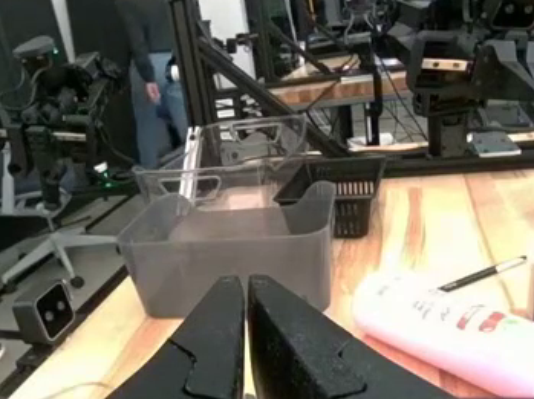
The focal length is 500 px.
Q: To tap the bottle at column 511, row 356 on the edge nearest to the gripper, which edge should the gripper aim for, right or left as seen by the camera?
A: left
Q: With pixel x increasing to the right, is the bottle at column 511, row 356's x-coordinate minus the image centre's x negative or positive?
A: positive
